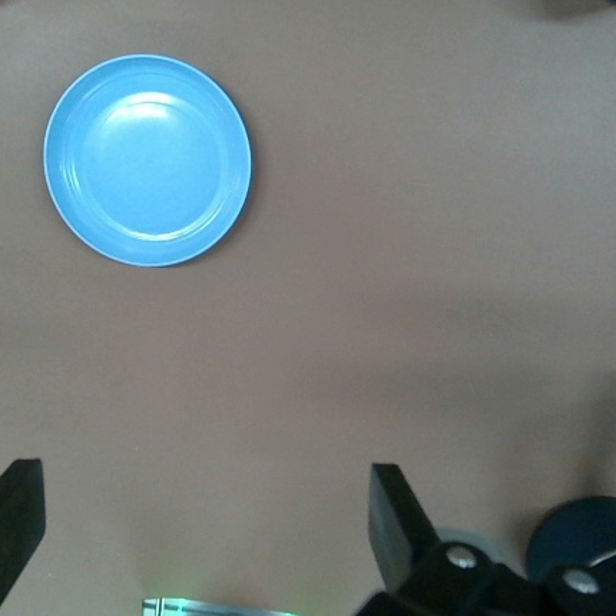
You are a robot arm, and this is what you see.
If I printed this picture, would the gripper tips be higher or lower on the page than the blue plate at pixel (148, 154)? lower
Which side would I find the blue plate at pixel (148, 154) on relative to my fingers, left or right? left
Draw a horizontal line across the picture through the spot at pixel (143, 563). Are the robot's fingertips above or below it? above
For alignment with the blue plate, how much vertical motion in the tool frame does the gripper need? up: 13.3 centimeters
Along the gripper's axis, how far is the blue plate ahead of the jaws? around 39.7 centimeters
